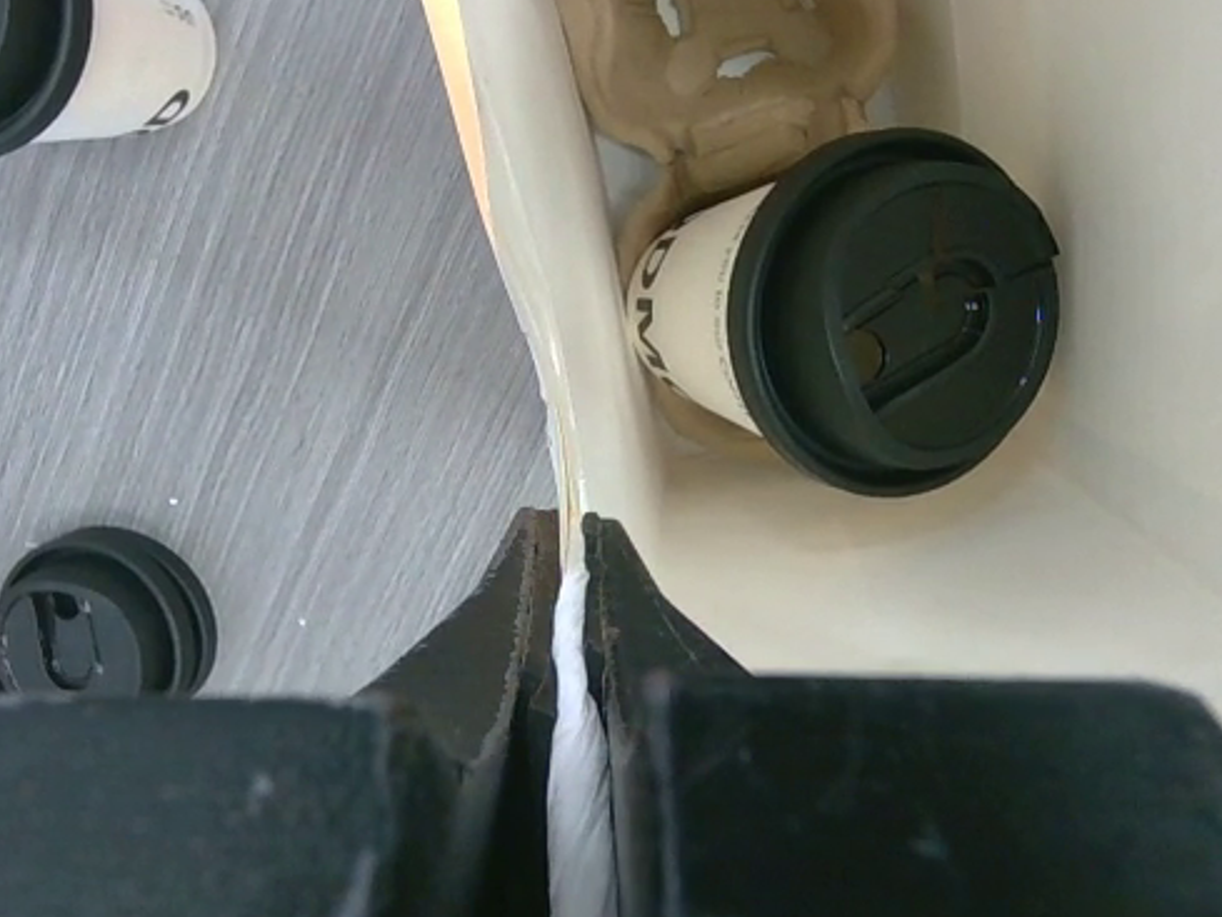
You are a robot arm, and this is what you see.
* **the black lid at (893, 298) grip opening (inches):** 3
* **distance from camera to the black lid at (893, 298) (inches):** 9
